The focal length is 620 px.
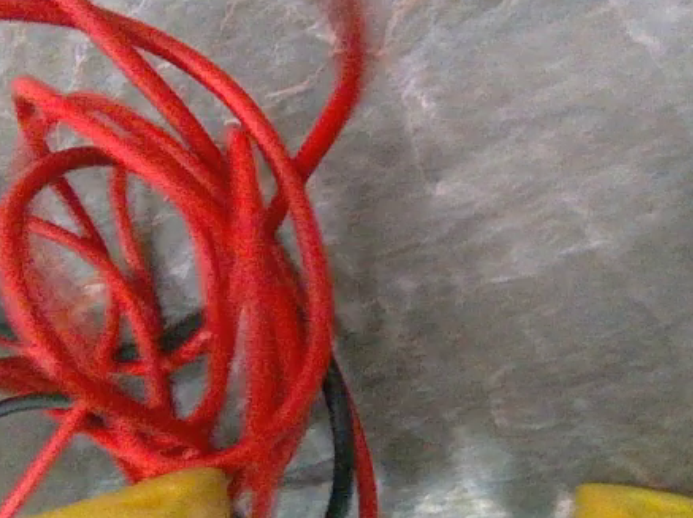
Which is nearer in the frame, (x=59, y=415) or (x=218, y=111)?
(x=218, y=111)

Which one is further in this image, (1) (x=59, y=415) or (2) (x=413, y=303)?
(1) (x=59, y=415)

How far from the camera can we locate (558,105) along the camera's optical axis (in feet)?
0.257

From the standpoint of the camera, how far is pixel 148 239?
4.85 inches

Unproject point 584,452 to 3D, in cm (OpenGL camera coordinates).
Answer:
(3.3, -2.7, -8.2)

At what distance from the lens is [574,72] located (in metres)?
0.077

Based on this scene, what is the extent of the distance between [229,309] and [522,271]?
0.138 ft

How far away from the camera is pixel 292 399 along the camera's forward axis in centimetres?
8.0

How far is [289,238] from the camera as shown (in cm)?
10.4

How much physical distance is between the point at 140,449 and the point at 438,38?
0.247ft

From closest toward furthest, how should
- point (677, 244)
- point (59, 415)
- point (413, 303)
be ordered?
1. point (677, 244)
2. point (413, 303)
3. point (59, 415)

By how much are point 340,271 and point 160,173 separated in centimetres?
3.2

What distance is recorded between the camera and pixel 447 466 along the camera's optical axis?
0.094m

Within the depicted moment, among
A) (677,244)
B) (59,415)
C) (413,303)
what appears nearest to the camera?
(677,244)

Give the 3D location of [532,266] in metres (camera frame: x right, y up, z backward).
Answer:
(0.025, -0.001, -0.083)

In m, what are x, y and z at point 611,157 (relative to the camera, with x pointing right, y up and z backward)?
(0.034, 0.013, -0.076)

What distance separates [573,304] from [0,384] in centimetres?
11.2

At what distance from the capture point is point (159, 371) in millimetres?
111

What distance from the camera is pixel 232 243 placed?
0.271 ft

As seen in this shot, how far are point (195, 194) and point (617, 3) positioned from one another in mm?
58

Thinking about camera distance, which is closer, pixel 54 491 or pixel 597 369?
pixel 597 369

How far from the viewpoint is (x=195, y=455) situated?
0.093 m

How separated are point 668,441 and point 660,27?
5.2 cm
